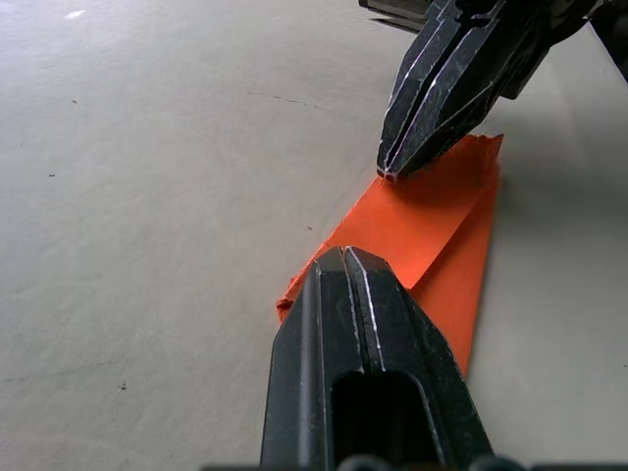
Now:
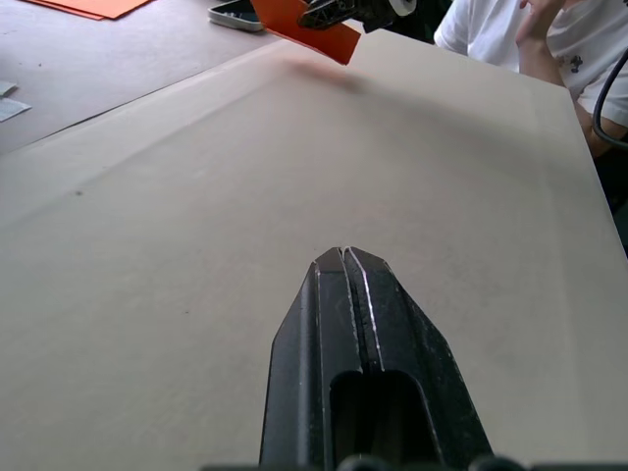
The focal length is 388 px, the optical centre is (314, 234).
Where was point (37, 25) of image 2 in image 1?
out of view
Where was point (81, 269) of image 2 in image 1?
out of view
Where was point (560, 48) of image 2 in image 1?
out of view
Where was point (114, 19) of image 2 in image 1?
out of view
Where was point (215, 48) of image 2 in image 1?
out of view
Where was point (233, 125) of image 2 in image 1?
out of view
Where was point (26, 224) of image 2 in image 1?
out of view
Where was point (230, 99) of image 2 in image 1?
out of view
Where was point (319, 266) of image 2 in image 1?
on the gripper
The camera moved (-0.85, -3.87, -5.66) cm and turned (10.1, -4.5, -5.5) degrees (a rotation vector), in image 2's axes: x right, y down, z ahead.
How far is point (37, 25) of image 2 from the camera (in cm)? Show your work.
Same point in image 1: out of view, so can't triangulate
Estimated depth ≈ 38.0 cm
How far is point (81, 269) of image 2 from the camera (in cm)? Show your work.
Same point in image 1: out of view, so can't triangulate
Estimated depth ≈ 18.3 cm
